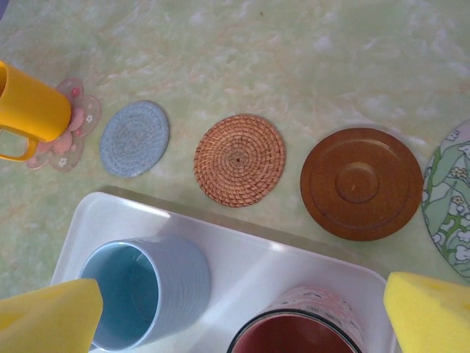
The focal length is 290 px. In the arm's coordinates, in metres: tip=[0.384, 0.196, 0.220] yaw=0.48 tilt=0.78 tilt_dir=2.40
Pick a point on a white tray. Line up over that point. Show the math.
White tray: pixel (294, 261)
Going straight down, the gripper lands at: (311, 270)
Error right in the image ≈ -0.015 m
Error up in the image ≈ 0.008 m
Image right, in the arm's axes = (cos(yaw), sin(yaw)) = (cos(0.48), sin(0.48)) = (0.887, 0.462)
Image up, in the arm's axes = (-sin(yaw), cos(yaw)) = (-0.462, 0.887)
Move = error right * image right + error up * image up = -0.015 * (0.887, 0.462) + 0.008 * (-0.462, 0.887) = (-0.017, 0.000) m
Goal = tip + move = (0.384, 0.196) + (-0.017, 0.000) = (0.367, 0.196) m
Distance to move = sqrt((-0.017)^2 + 0.000^2) = 0.017 m
Lined up before moving (within 0.02 m)? 0.017 < 0.02, so yes
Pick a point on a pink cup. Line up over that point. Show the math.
Pink cup: pixel (308, 327)
Going straight down, the gripper lands at: (311, 270)
Error right in the image ≈ -0.006 m
Error up in the image ≈ -0.050 m
Image right, in the arm's axes = (cos(yaw), sin(yaw)) = (cos(0.48), sin(0.48)) = (0.887, 0.462)
Image up, in the arm's axes = (-sin(yaw), cos(yaw)) = (-0.462, 0.887)
Move = error right * image right + error up * image up = -0.006 * (0.887, 0.462) + (-0.050) * (-0.462, 0.887) = (0.018, -0.047) m
Goal = tip + move = (0.384, 0.196) + (0.018, -0.047) = (0.402, 0.149) m
Distance to move = sqrt(0.018^2 + (-0.047)^2) = 0.050 m
Lined up before moving (within 0.02 m)? 0.050 >= 0.02, so no
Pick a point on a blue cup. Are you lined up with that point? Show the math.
Blue cup: pixel (139, 290)
Going straight down, the gripper lands at: (311, 270)
Error right in the image ≈ -0.188 m
Error up in the image ≈ -0.019 m
Image right, in the arm's axes = (cos(yaw), sin(yaw)) = (cos(0.48), sin(0.48)) = (0.887, 0.462)
Image up, in the arm's axes = (-sin(yaw), cos(yaw)) = (-0.462, 0.887)
Move = error right * image right + error up * image up = -0.188 * (0.887, 0.462) + (-0.019) * (-0.462, 0.887) = (-0.158, -0.104) m
Goal = tip + move = (0.384, 0.196) + (-0.158, -0.104) = (0.226, 0.092) m
Distance to move = sqrt((-0.158)^2 + (-0.104)^2) = 0.189 m
Lined up (within 0.02 m)? 0.189 >= 0.02, so no
